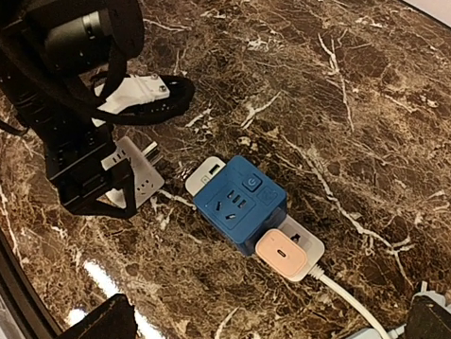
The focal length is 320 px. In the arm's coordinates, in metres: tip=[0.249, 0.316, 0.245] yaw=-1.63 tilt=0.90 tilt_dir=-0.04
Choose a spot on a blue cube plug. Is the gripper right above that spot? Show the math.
Blue cube plug: pixel (243, 203)
Going straight down, the gripper lands at: (278, 307)
Gap right in the picture ≈ -0.027 m
Gap up in the picture ≈ 0.086 m
Picture right, in the arm's axes = (cos(yaw), sin(yaw)) = (cos(-1.63), sin(-1.63)) = (-0.059, -0.998)
Picture up, in the arm's axes = (-sin(yaw), cos(yaw)) = (0.998, -0.059)
Move = gap right * picture right + gap up * picture up = -0.027 * (-0.059, -0.998) + 0.086 * (0.998, -0.059) = (0.087, 0.022) m
Goal = tip + move = (0.249, 0.316) + (0.087, 0.022) = (0.336, 0.338) m
Length of the move = sqrt(0.087^2 + 0.022^2) = 0.090 m
Lined up (within 0.02 m)? 0.090 >= 0.02, so no
